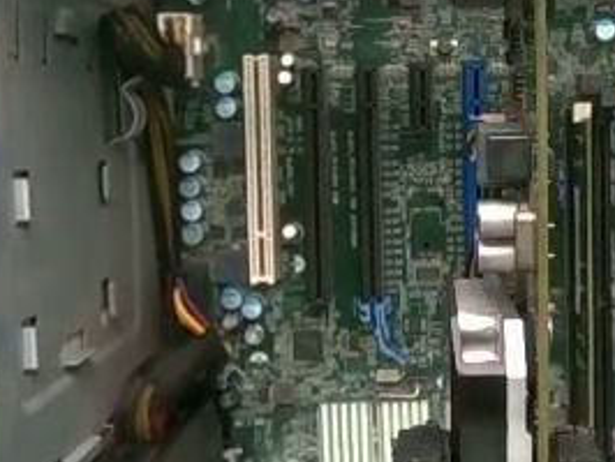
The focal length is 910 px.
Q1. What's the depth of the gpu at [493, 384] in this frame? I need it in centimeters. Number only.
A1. 13.1

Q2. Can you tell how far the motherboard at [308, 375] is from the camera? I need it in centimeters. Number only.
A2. 36.3

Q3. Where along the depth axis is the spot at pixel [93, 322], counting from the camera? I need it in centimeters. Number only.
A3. 29.6

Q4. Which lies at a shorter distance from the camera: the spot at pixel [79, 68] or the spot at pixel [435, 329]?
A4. spot at pixel [79, 68]

